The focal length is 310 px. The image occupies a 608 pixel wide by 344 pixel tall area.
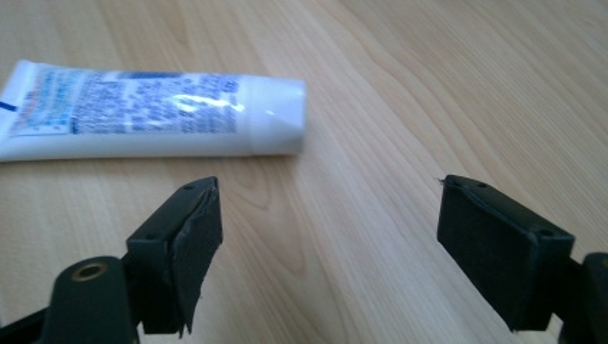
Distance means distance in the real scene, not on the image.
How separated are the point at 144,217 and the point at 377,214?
11.8 cm

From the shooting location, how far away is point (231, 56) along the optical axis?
19.6 centimetres

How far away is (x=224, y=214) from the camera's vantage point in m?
0.156

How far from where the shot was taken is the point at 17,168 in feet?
0.504

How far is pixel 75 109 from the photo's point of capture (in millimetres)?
144

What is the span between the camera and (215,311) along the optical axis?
138 mm

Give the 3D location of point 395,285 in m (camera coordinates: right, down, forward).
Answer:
(0.045, 0.056, 0.152)

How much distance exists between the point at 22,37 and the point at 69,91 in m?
0.078

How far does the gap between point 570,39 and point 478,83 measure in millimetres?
104

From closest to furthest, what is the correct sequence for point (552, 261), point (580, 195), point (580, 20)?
point (552, 261), point (580, 195), point (580, 20)

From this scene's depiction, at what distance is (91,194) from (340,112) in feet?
0.460

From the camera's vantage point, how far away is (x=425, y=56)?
21.6cm

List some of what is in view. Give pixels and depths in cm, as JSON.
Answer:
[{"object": "tube", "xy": [154, 109], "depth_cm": 14.0}]

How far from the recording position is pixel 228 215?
0.512ft

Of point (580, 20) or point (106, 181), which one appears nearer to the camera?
point (106, 181)

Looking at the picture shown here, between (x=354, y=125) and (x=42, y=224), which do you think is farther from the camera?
(x=354, y=125)

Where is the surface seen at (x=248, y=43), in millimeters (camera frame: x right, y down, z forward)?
(-35, -83, 202)

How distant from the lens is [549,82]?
220 millimetres
